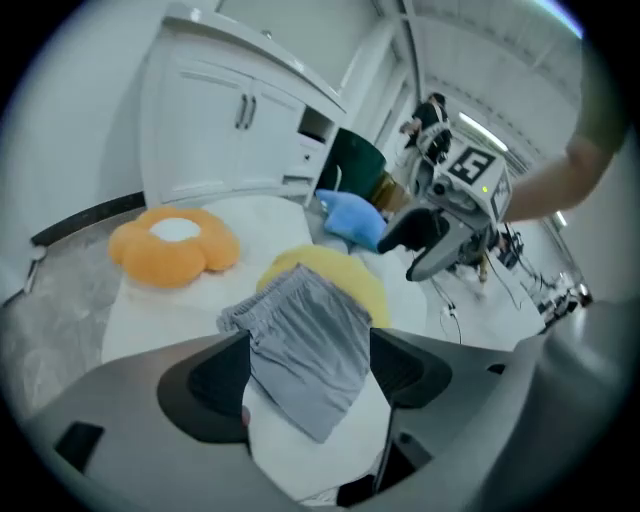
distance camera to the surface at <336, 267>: 401 mm
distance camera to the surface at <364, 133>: 2099 mm
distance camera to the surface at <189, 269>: 225 mm
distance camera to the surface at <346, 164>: 1239 mm
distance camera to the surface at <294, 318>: 254 mm
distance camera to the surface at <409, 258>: 1286 mm
